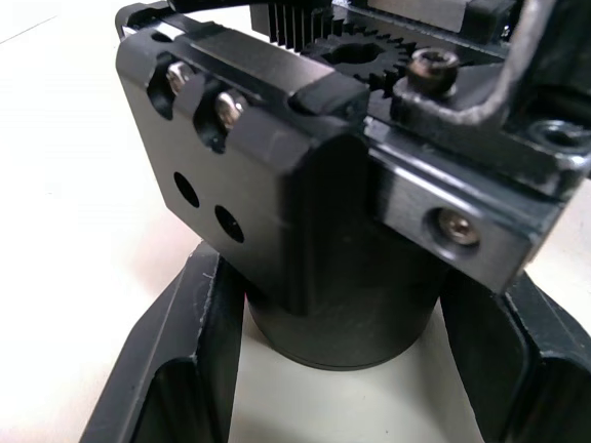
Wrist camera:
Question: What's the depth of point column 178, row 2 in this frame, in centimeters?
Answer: about 6.2 cm

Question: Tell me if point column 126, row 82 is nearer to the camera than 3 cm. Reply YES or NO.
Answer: NO

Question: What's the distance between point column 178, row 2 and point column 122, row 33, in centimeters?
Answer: about 1.0 cm

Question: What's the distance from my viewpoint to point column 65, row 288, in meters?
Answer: about 0.104 m

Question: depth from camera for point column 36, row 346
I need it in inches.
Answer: about 3.7 in

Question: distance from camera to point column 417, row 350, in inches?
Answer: about 3.6 in

